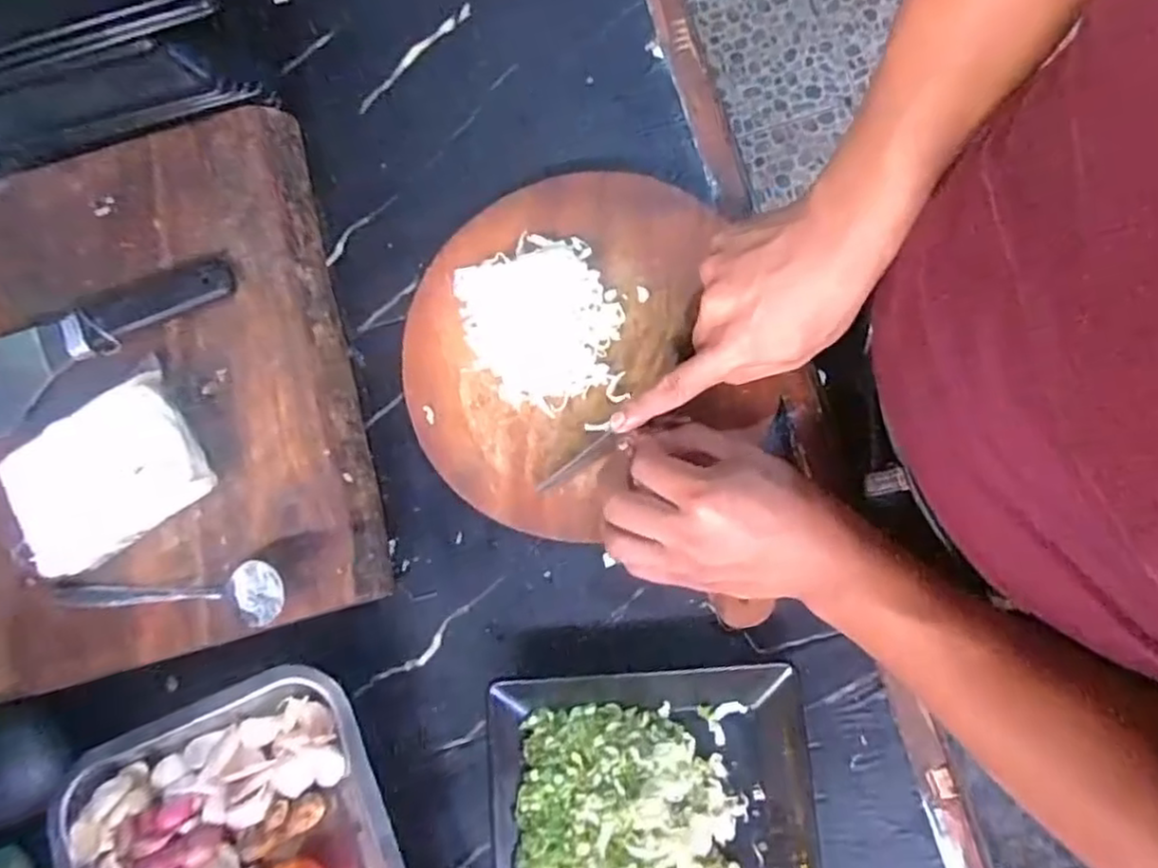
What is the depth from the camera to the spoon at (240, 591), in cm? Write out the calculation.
Opposite edges: (54, 592), (286, 592)
Physical span across the view ≈ 15.1 cm
Span in pixels = 286 − 54 = 232 px
Focal length ≈ 680 px
Distance from the camera = focal length × physical span ÷ span in pixels = 680 × 15.1 ÷ 232 = 44.3 cm
